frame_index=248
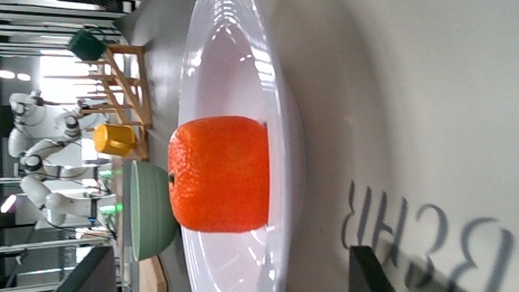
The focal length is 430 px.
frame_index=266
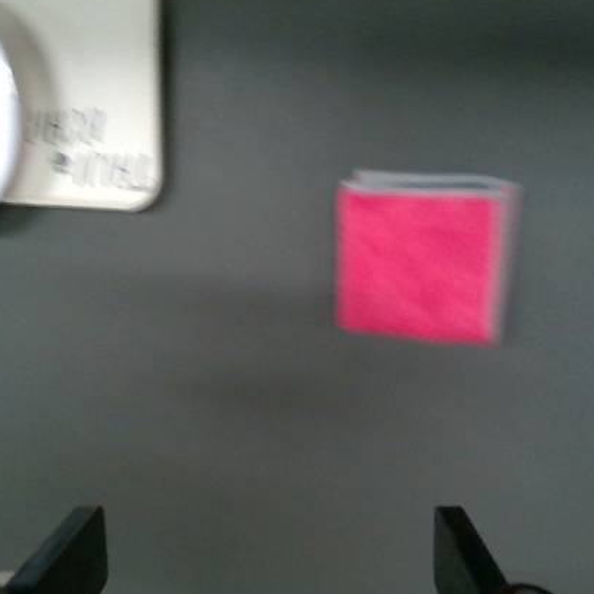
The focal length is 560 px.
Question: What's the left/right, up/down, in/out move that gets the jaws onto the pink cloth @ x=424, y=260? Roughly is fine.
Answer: right 4 inches, up 3 inches and forward 10 inches

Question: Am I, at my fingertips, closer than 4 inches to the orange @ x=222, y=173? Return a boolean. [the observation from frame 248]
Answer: true

